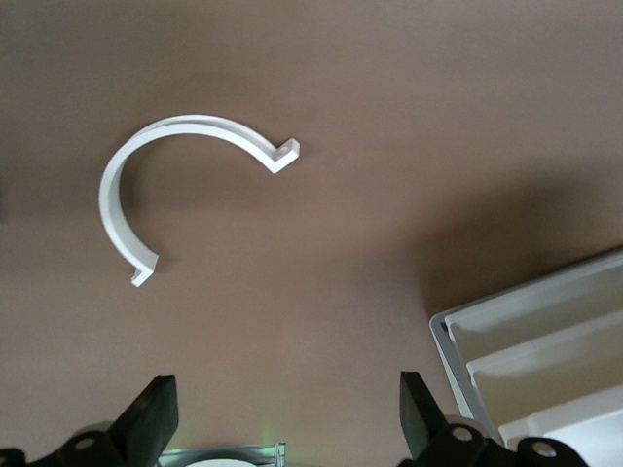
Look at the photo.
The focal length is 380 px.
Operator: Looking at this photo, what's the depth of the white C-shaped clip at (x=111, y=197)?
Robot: 301 mm
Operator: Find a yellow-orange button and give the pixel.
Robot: I can't see the yellow-orange button here.
